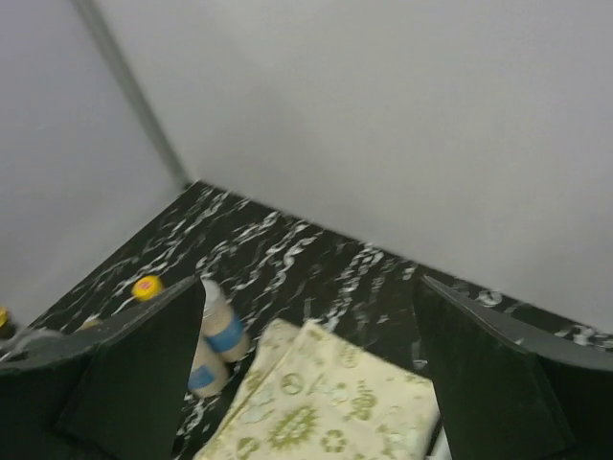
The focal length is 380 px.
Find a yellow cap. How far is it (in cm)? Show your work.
Position in the image: (147, 287)
Opposite edges: (134, 296), (159, 279)
Size in pixels = √((159 - 134)² + (296 - 279)²) = 30 px
Real size ≈ 3.8 cm
Depth = focal length × real size / size in pixels = 380 × 3.8 / 30 = 48.1 cm
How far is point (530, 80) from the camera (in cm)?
36.1
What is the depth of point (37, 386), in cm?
6.0
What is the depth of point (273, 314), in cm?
65.0
